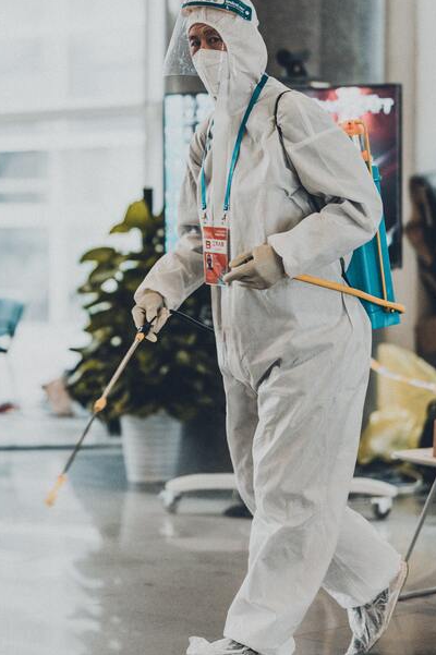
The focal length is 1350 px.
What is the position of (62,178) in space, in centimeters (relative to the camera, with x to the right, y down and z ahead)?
(-118, -113, 1024)

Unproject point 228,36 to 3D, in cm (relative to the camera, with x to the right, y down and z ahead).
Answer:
(2, -67, 309)

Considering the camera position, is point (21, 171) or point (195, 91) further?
point (21, 171)

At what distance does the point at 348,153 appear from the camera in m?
3.01

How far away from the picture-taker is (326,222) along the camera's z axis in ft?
9.63

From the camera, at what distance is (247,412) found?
3188mm

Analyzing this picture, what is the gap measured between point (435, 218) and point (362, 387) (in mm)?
3603

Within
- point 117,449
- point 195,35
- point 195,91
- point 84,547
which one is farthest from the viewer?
point 117,449

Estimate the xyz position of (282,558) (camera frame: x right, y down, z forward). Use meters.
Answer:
(0.14, 0.51, 2.99)

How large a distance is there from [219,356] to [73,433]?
16.8ft

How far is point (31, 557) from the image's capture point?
4465mm

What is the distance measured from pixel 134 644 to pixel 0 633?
0.36 metres

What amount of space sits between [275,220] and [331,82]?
314 centimetres

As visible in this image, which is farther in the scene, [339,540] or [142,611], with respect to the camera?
[142,611]

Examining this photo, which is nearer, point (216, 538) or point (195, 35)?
point (195, 35)

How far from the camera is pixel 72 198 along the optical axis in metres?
10.2

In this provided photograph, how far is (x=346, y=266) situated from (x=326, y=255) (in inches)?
8.8

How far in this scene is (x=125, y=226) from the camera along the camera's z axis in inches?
243

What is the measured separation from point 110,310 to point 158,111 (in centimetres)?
311

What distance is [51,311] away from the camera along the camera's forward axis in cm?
1031

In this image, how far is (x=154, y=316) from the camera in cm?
320

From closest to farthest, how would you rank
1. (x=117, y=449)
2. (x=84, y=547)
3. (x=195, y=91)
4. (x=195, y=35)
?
(x=195, y=35), (x=84, y=547), (x=195, y=91), (x=117, y=449)

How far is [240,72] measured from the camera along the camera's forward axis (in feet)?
10.2
